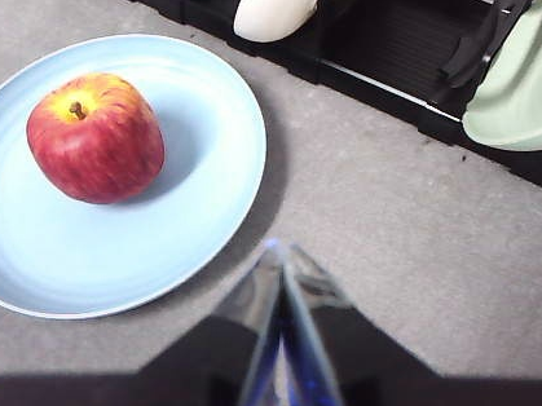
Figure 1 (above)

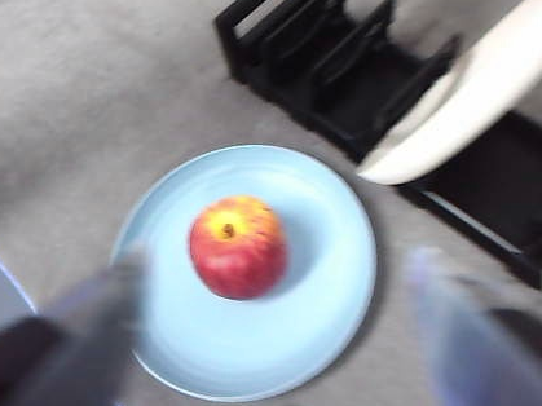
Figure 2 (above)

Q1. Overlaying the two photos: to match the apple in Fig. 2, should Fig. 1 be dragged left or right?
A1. right

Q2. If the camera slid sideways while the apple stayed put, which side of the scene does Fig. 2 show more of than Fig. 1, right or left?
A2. left

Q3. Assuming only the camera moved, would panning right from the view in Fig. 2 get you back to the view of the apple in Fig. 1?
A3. yes

